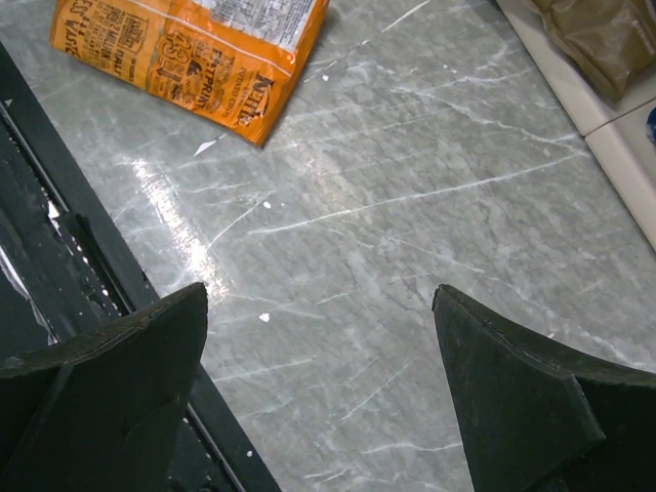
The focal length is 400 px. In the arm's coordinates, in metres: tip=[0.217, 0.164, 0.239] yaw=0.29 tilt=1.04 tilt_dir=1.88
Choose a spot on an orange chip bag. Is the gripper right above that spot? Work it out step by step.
Orange chip bag: at (223, 58)
Where the gripper would land: (340, 303)
Error right in the picture ≈ -0.110 m
Error up in the picture ≈ 0.229 m
Picture right, in the arm's axes = (cos(yaw), sin(yaw)) = (cos(0.29), sin(0.29)) = (0.958, 0.286)
Picture up, in the arm's axes = (-sin(yaw), cos(yaw)) = (-0.286, 0.958)
Move = error right · picture right + error up · picture up = -0.110 · (0.958, 0.286) + 0.229 · (-0.286, 0.958) = (-0.171, 0.188) m
New position = tip + move = (0.217, 0.164) + (-0.171, 0.188) = (0.046, 0.352) m
Length of the move = √((-0.171)² + 0.188²) = 0.254 m
Lined up (within 0.02 m)? 0.254 ≥ 0.02, so no
